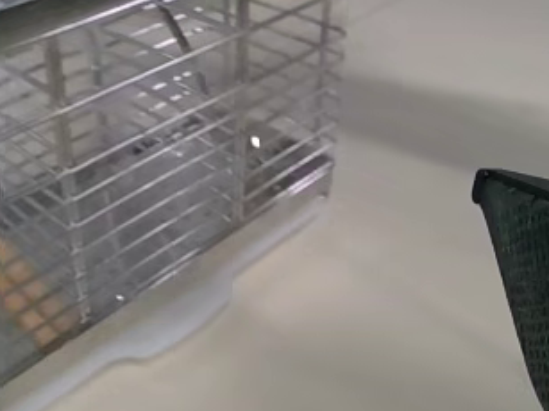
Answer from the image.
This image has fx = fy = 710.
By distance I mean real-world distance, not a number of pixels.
A straight line from the point at x=319, y=167 to the point at x=320, y=6 would be 3.1 inches long.
The nearer to the camera, of the point at x=22, y=261 and the point at x=320, y=6, is the point at x=22, y=261.
The Euclidean distance from the point at x=95, y=206 to the point at x=174, y=395 measures 2.8 inches.
Looking at the point at x=319, y=167 and the point at x=174, y=395, the camera sits closer to the point at x=174, y=395.
From the lens, the point at x=36, y=363 is about 9.5 inches away.
Measured from the camera, the point at x=95, y=206 is 9.3 inches away.
